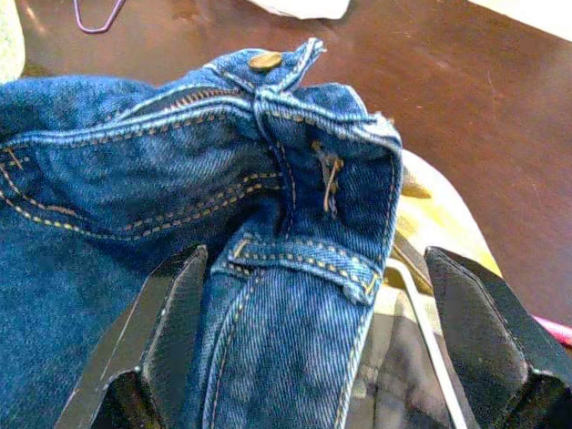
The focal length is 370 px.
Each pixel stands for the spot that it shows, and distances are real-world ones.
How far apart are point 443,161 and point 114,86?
22.5 cm

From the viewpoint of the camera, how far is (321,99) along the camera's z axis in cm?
10.0

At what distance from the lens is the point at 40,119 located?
107 millimetres

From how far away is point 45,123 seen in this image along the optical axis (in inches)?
4.19

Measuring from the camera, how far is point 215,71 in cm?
11.2

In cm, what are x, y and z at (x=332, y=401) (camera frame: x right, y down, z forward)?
(1.1, 4.6, 9.1)

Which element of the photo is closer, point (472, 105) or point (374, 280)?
point (374, 280)

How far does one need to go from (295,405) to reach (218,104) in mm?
82

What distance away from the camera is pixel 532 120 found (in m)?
0.282

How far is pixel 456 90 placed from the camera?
31.2 cm

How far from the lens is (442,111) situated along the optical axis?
0.297 metres

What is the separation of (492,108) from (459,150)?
0.201 feet

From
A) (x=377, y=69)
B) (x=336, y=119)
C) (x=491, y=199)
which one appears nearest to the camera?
(x=336, y=119)

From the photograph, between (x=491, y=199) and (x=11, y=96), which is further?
(x=491, y=199)

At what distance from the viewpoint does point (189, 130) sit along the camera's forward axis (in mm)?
102

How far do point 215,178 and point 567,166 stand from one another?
10.08 inches

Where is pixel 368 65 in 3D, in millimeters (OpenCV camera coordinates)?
(78, -142, 345)

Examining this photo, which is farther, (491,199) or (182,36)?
(182,36)

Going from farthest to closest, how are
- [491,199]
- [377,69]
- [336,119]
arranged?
[377,69] > [491,199] > [336,119]

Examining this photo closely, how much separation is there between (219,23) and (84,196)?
1.248 ft

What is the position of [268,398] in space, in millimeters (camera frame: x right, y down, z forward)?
(-5, 48, 98)

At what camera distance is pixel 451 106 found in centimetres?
30.0

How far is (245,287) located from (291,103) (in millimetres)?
56
